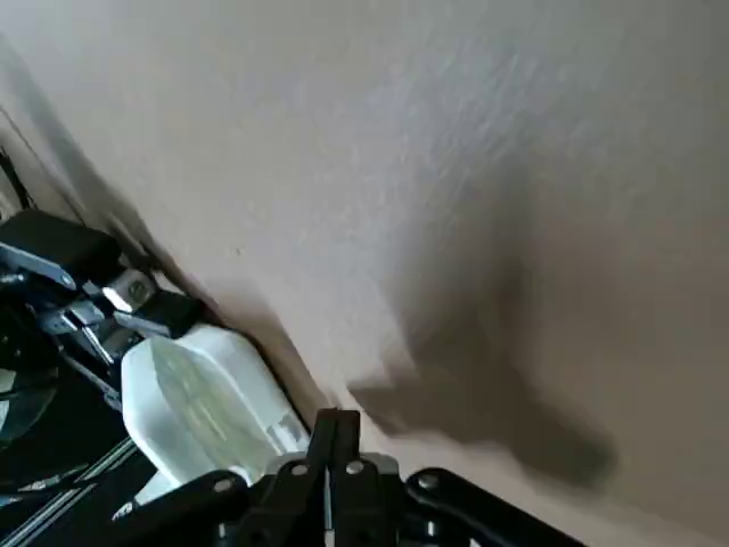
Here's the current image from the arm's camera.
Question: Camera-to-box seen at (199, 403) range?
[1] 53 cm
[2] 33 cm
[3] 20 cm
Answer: 3

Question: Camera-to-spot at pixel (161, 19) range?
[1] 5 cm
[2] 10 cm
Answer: 2

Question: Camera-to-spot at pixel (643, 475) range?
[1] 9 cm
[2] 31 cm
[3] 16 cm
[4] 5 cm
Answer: 1

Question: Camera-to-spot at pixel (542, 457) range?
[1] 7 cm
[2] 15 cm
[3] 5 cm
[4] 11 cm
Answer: 4

